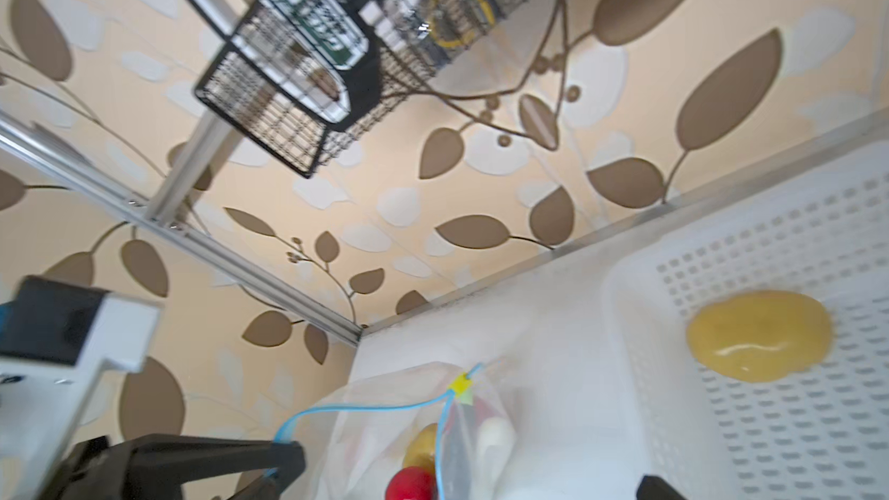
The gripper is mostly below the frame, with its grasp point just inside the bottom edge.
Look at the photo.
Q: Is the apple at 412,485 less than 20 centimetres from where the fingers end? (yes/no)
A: No
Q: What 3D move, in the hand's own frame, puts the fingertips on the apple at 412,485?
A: 4.9 centimetres left; 26.8 centimetres down; 20.3 centimetres forward
